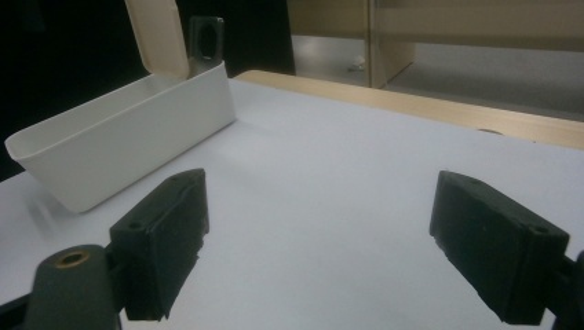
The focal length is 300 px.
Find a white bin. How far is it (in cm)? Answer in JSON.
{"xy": [95, 147], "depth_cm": 34.6}
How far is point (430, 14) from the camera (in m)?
1.494
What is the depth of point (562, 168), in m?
0.284
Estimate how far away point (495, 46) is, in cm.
140.3
